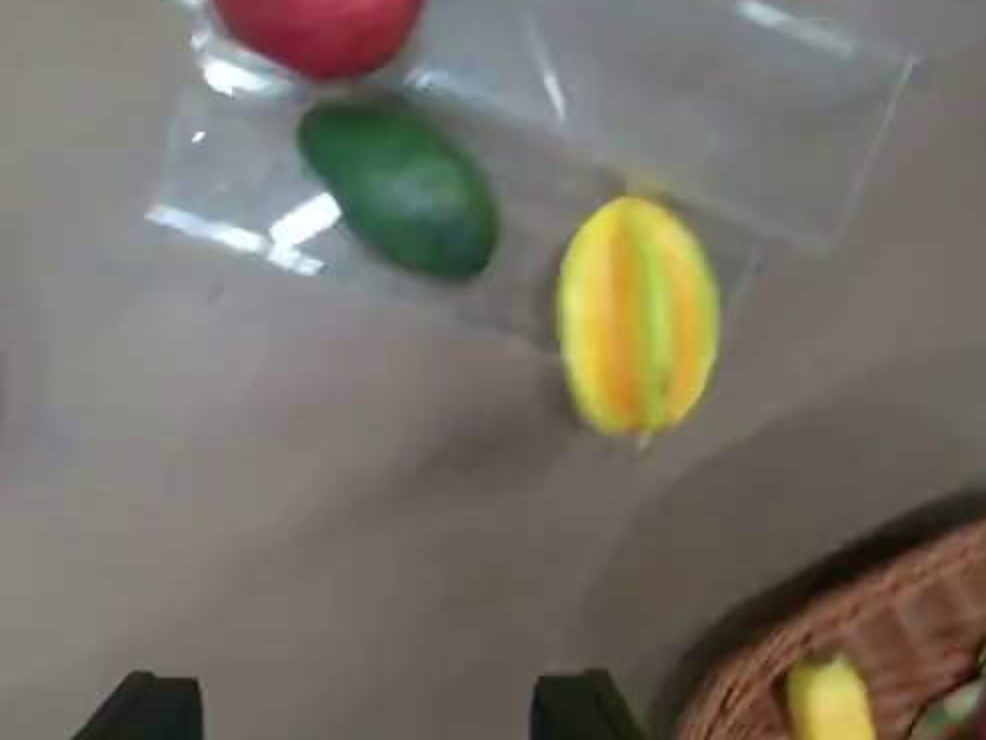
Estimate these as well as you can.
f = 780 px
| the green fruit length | 3.9 inches |
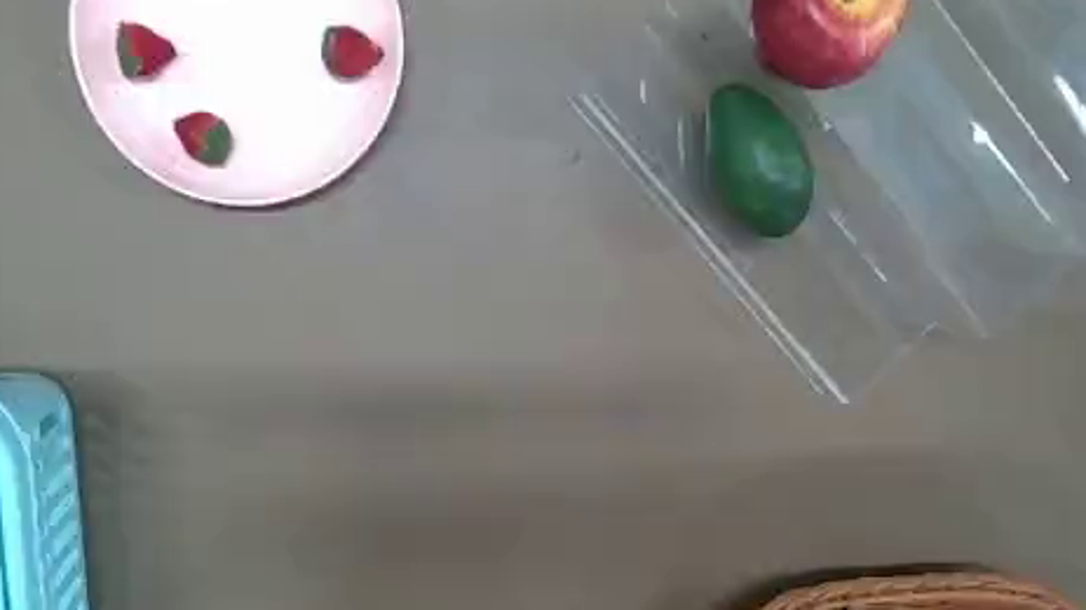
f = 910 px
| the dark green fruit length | 3.9 inches |
